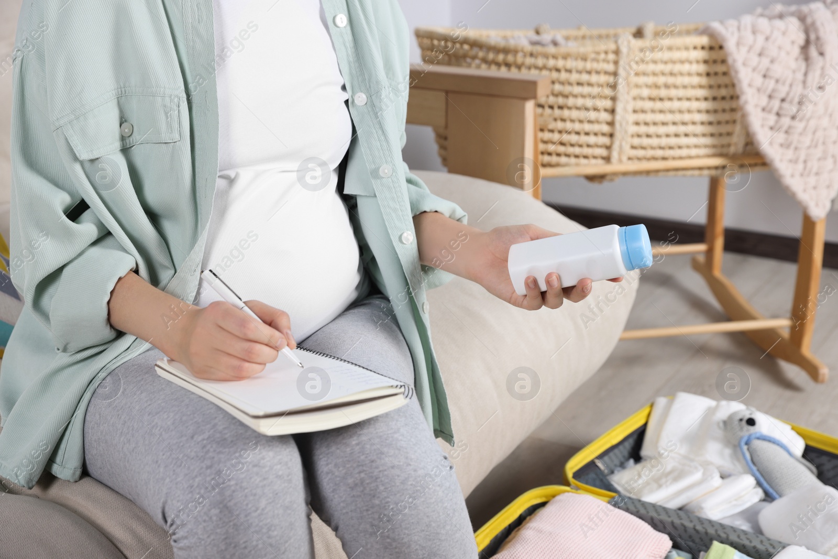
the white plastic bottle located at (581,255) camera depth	105 centimetres
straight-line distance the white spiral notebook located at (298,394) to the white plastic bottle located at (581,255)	30 centimetres
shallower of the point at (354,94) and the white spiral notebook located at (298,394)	The white spiral notebook located at (298,394)
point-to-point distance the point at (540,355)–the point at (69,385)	71 centimetres
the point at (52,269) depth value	105 centimetres
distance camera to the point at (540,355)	156 centimetres
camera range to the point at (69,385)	108 centimetres
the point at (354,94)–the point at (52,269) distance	38 centimetres
